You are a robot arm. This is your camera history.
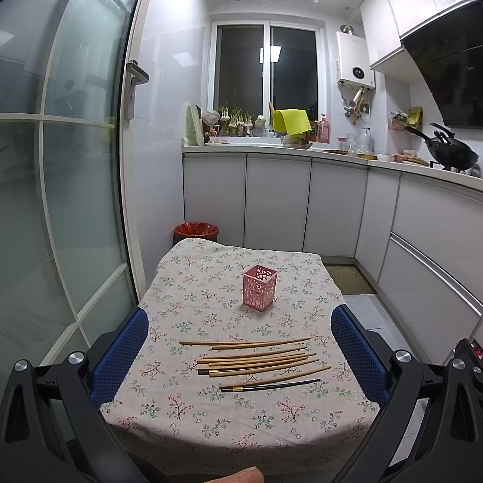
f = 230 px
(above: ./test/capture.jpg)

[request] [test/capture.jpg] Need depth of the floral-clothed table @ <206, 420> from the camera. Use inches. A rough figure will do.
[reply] 12 in
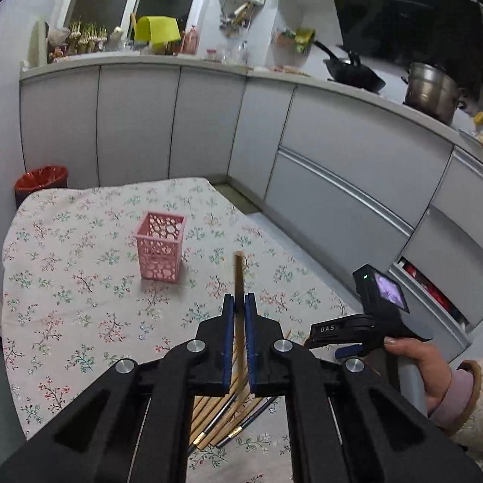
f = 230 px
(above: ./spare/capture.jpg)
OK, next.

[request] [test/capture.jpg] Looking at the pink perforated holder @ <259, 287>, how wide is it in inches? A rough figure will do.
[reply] 4 in
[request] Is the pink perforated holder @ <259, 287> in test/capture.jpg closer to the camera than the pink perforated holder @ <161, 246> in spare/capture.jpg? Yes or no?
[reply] No
